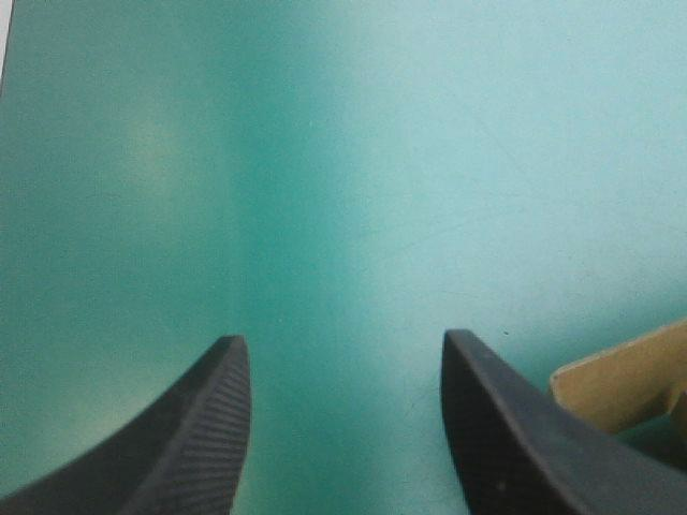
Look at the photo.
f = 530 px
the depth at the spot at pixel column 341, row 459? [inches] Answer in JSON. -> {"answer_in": 14.2}
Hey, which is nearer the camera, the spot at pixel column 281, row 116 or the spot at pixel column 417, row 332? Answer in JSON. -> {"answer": "spot at pixel column 417, row 332"}
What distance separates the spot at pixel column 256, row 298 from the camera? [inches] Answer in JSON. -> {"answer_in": 15.6}
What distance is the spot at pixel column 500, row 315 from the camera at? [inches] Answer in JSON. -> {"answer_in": 15.1}
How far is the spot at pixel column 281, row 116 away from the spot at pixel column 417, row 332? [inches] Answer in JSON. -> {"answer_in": 8.1}
